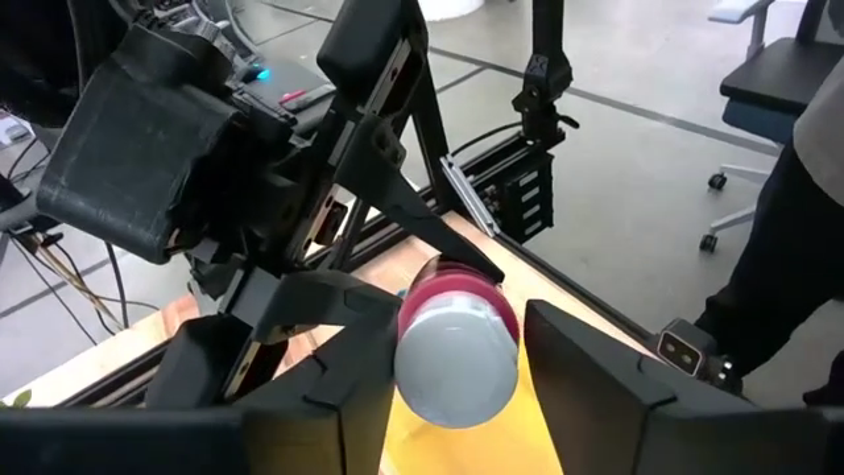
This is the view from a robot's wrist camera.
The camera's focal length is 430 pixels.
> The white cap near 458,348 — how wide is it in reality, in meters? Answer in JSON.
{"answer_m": 0.026}
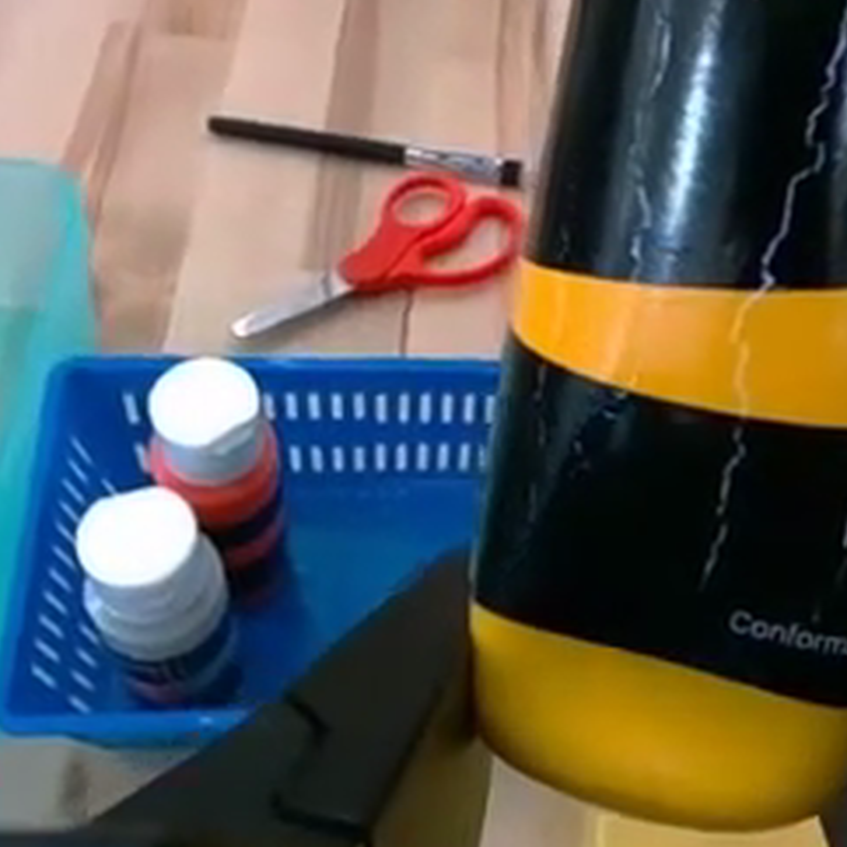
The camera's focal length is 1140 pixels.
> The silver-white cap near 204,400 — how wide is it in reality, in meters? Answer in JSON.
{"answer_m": 0.026}
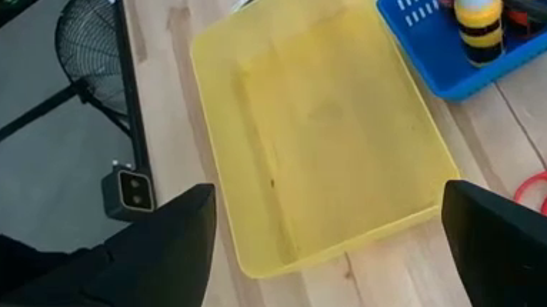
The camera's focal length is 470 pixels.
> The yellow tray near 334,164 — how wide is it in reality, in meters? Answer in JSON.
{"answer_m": 0.199}
